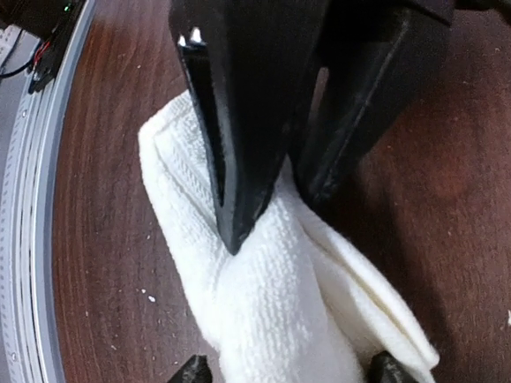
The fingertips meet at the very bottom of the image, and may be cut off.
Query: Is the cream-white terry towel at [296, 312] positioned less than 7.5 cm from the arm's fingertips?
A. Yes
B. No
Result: A. Yes
